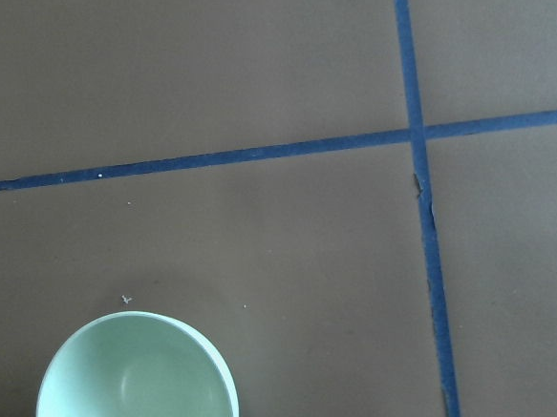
In camera coordinates, the surface at (156, 59) has a depth of 0.366 m.
The actual distance between the surface at (241, 182) and the surface at (300, 416) is close to 0.177 m.
Straight-line distance, the surface at (347, 165) to the surface at (524, 187): 0.123 m.
Seen from the camera, the surface at (368, 125) lies at a depth of 0.329 m.
The estimated depth of the surface at (410, 85) from the camera is 0.326 m.
The distance from the surface at (156, 59) to the surface at (410, 85) is 0.205 m.
Looking through the camera, the surface at (241, 182) is about 0.342 m away.
